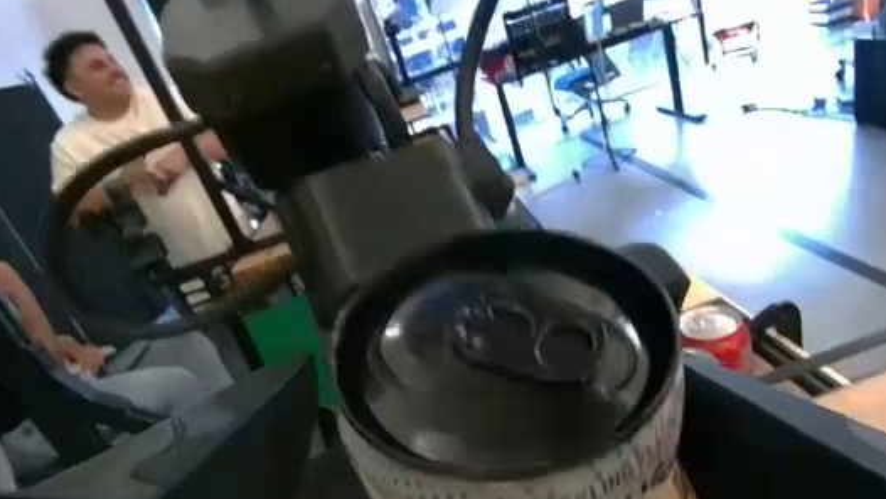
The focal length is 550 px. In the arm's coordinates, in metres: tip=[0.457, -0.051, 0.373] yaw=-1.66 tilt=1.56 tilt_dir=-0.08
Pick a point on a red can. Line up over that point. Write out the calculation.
Red can: at (716, 332)
Going straight down, the gripper lands at: (503, 380)
Gap right in the picture ≈ 0.165 m
Gap up in the picture ≈ 0.349 m
Picture right, in the arm's axes = (cos(yaw), sin(yaw)) = (cos(-1.66), sin(-1.66)) = (-0.089, -0.996)
Picture up, in the arm's axes = (-sin(yaw), cos(yaw)) = (0.996, -0.089)
Move = gap right * picture right + gap up * picture up = 0.165 * (-0.089, -0.996) + 0.349 * (0.996, -0.089) = (0.333, -0.195) m
New position = tip + move = (0.457, -0.051) + (0.333, -0.195) = (0.790, -0.246) m
Distance to move = sqrt(0.333^2 + (-0.195)^2) = 0.386 m
Lined up to begin with (within 0.02 m)? 0.386 >= 0.02, so no
